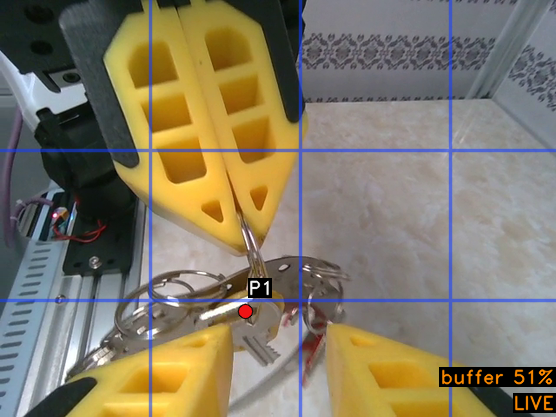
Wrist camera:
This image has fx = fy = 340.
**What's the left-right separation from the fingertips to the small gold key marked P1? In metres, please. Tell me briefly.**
0.010m left, roughly.

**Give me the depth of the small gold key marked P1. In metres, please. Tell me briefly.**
Roughly 0.102m from the viewpoint.

